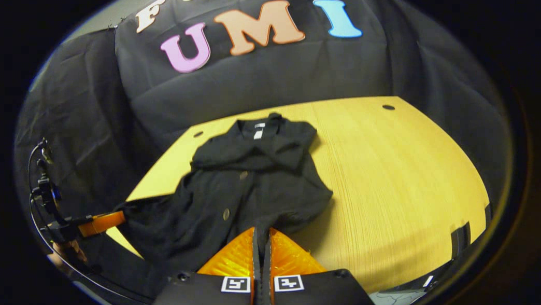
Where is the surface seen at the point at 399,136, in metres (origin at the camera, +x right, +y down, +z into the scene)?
(0.377, -0.069, 0.394)

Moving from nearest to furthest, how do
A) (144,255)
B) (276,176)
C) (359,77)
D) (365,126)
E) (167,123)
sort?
(144,255) → (276,176) → (365,126) → (359,77) → (167,123)

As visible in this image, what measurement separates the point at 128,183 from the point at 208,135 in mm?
580

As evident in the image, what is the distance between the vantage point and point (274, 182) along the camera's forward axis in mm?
352

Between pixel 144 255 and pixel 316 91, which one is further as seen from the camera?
pixel 316 91

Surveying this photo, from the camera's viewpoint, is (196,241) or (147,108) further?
(147,108)

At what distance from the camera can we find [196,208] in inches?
12.83

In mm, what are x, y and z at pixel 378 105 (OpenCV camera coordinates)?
(459, -244, 600)

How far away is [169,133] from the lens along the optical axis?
2.838ft

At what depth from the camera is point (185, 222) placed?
292mm

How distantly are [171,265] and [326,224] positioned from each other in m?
0.280

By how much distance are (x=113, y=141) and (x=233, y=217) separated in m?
0.867

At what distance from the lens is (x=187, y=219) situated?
0.299 metres

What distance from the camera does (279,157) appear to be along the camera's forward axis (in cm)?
35.7

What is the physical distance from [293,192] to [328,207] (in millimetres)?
77

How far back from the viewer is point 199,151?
19.04 inches

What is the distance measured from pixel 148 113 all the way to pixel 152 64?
1.094 ft

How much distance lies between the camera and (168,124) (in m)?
0.832

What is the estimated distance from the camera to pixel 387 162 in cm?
32.4

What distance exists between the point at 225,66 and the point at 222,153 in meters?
0.494

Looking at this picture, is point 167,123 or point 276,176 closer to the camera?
point 276,176

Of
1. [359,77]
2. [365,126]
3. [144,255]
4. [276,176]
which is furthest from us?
[359,77]

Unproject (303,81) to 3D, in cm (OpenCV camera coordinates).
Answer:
(14.8, -35.7, 68.9)
